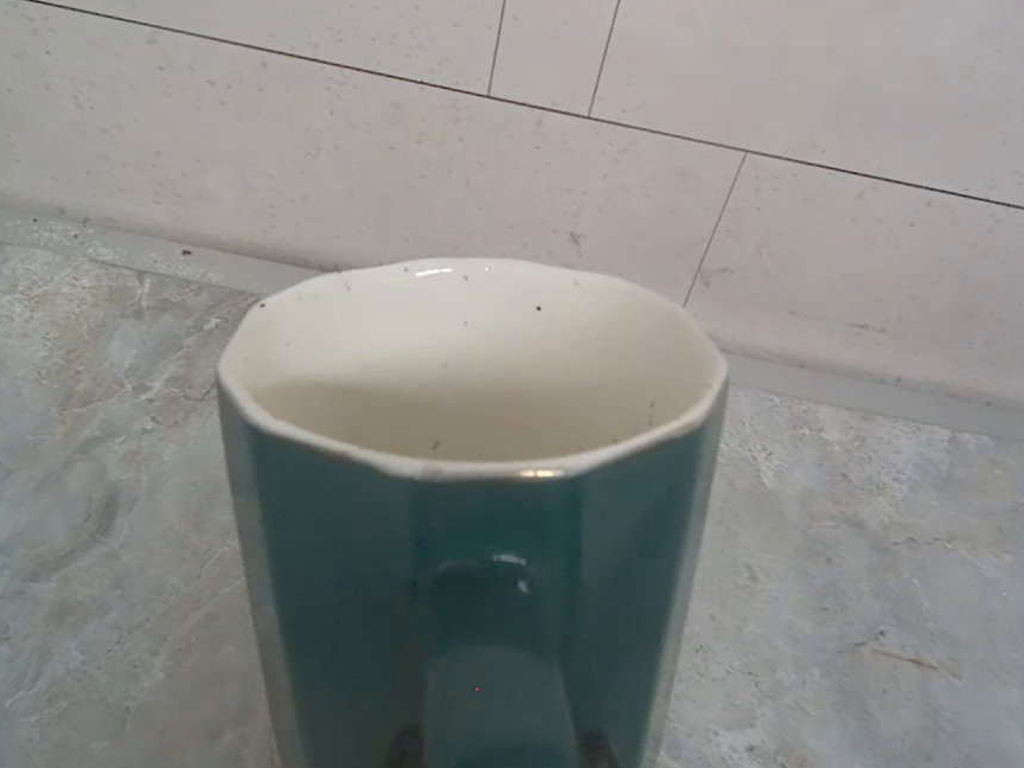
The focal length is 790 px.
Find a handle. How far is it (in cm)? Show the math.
Pixel: (494, 716)
Edge pixels: (425, 764), (579, 760)
Size in the image = √((579 − 425)² + (764 − 760)²) = 154 px
Physical size ≈ 1.5 cm
Distance = focal length × physical size ÷ size in the image = 790 × 1.5 ÷ 154 = 7.7 cm
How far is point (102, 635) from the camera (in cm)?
20.5
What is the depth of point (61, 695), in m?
0.19
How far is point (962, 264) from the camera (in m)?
0.32
